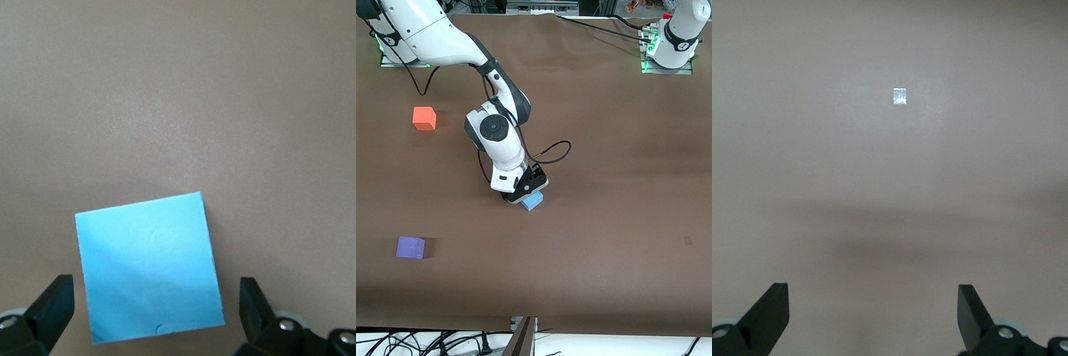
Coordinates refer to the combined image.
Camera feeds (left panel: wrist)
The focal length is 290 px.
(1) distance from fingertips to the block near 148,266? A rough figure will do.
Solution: 4 centimeters
